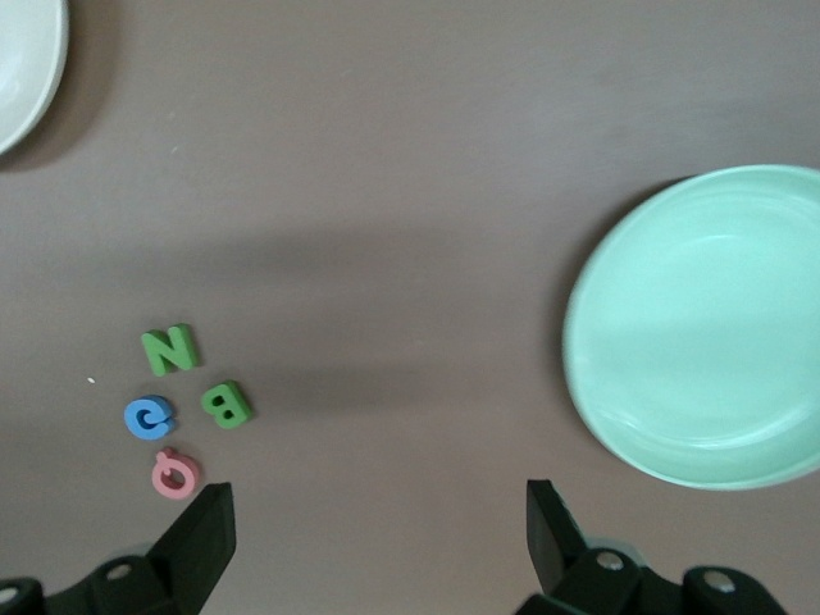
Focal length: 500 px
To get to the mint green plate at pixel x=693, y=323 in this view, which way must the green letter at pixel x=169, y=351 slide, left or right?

right

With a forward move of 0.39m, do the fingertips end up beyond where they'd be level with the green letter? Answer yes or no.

Yes.

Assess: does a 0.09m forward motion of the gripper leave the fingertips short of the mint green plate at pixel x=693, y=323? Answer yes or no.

Yes.

